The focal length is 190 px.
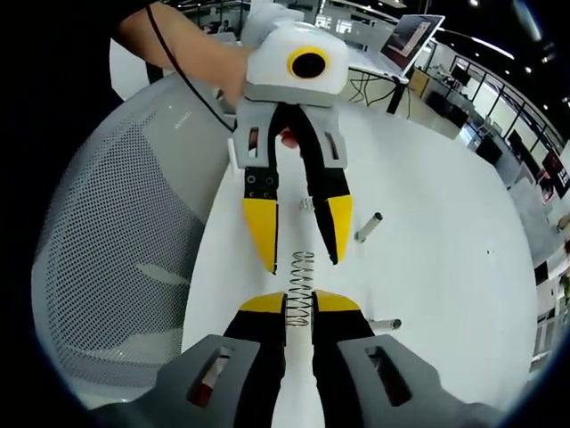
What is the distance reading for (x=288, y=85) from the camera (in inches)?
4.46

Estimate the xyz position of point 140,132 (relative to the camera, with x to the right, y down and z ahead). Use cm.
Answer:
(-18.4, -9.4, 15.6)

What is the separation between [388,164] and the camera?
0.35 meters

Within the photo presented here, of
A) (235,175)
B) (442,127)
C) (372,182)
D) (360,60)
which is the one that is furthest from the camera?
(442,127)

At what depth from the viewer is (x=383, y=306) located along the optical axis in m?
0.20

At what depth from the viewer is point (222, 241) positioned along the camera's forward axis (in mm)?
222

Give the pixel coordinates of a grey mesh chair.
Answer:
[126,232]

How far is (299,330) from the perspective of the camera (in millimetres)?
175

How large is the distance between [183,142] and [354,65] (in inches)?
16.84

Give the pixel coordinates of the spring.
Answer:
(302,277)

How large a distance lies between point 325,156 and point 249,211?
68mm

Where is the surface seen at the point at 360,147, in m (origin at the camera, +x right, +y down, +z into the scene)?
(0.142, -0.132, 0.366)

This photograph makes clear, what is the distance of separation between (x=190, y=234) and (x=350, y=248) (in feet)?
0.72

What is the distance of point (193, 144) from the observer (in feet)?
0.80

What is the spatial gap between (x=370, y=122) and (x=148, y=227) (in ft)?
1.77

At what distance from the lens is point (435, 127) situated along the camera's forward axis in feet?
8.15

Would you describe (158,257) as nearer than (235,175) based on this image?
Yes

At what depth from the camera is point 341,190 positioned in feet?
0.44

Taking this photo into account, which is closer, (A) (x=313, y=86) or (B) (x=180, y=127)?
(A) (x=313, y=86)
